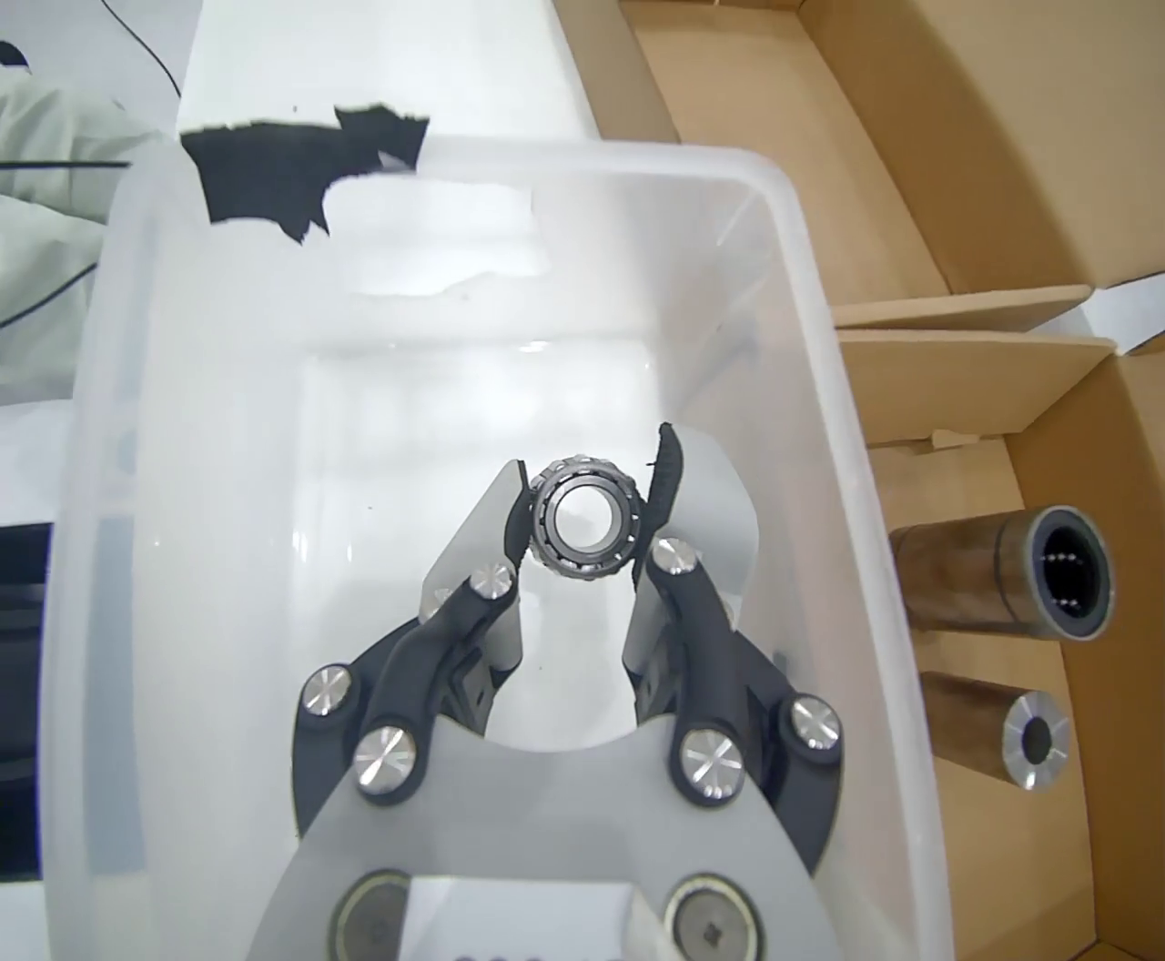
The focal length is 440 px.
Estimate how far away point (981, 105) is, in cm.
22.0
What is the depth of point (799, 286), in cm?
12.6
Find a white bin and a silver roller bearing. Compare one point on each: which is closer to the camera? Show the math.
White bin: at (293, 421), depth ≈ 19.2 cm
Silver roller bearing: at (572, 475), depth ≈ 12.1 cm
Depths: 12.1 < 19.2
Closer: silver roller bearing
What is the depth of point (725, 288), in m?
0.157
